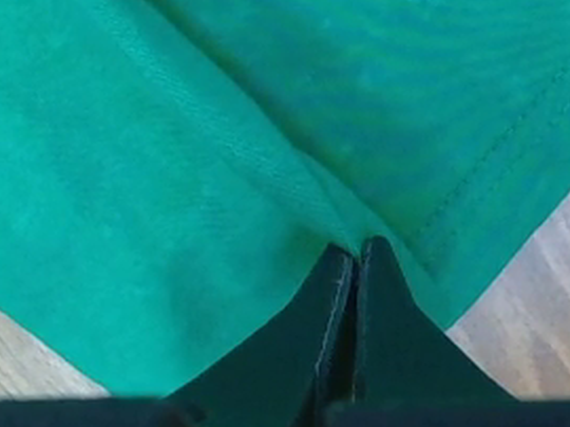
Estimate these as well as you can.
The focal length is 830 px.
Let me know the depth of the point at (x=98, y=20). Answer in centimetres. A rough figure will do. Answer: Around 17 centimetres.
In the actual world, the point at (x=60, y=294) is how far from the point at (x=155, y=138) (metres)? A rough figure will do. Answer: Around 0.04 metres.
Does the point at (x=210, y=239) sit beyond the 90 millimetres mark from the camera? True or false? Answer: True.
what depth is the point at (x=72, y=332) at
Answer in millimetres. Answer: Around 195 millimetres.
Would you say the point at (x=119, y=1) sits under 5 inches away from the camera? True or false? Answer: False.
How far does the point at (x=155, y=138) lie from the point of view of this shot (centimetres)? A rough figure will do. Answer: Around 18 centimetres.
